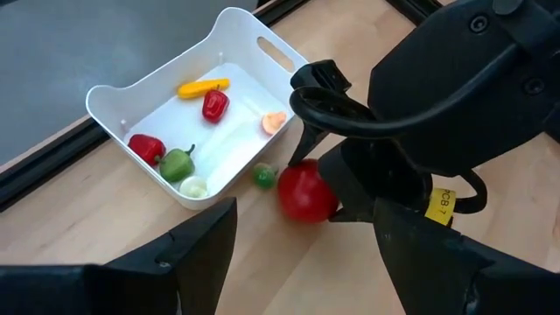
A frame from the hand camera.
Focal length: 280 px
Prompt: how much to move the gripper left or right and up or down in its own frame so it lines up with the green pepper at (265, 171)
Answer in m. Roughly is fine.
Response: Left 0.03m, down 0.06m.

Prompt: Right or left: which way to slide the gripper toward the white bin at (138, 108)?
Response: Left.

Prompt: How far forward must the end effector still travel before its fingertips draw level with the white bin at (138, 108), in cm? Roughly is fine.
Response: Roughly 20cm.

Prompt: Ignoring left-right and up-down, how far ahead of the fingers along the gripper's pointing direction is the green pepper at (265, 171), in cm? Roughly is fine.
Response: Roughly 20cm.

